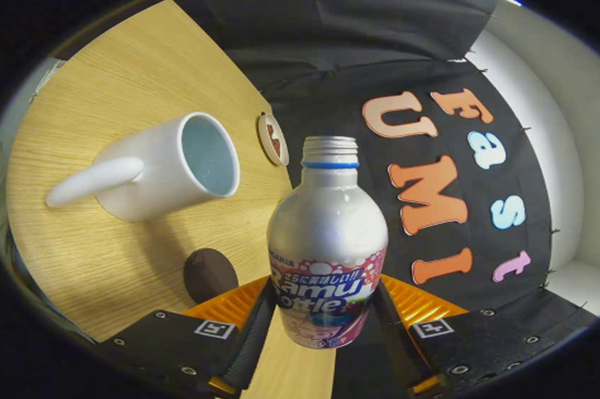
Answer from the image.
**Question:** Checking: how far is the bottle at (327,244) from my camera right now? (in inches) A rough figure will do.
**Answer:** The distance between the lens and the bottle at (327,244) is 4in.

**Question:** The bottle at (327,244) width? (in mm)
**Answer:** A gripper closing on the bottle at (327,244) needs an opening of about 62mm.

